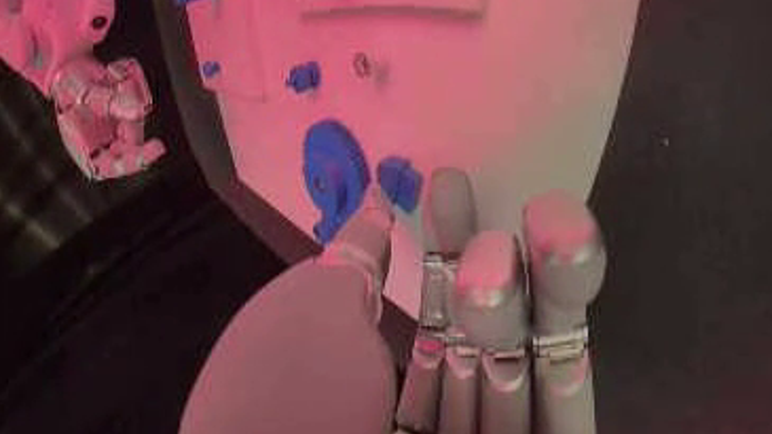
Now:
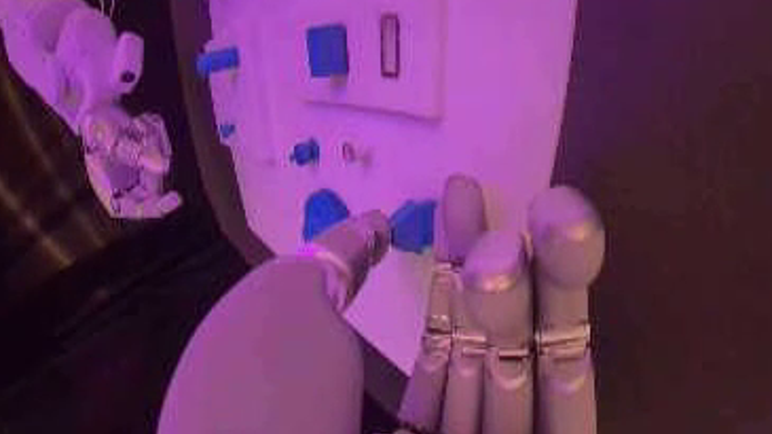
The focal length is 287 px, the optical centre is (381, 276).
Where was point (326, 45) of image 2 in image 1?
out of view
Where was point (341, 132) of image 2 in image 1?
[351, 43]
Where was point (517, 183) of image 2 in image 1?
[582, 95]
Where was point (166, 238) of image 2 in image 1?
[154, 203]
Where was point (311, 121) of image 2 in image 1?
[313, 37]
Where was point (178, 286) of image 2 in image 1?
[170, 251]
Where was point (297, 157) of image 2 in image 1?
[294, 84]
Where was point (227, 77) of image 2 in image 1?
[208, 5]
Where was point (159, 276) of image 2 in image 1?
[150, 243]
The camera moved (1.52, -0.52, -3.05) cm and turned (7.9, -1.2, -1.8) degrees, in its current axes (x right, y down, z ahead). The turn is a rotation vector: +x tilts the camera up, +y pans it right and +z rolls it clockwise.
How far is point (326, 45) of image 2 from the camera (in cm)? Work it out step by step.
In image 1: out of view, so can't triangulate
Depth by eye ≈ 12.9 cm
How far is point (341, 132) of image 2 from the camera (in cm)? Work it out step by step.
In image 1: (351, 43)
Lens distortion: too large to triangulate
Depth by eye ≈ 17.8 cm
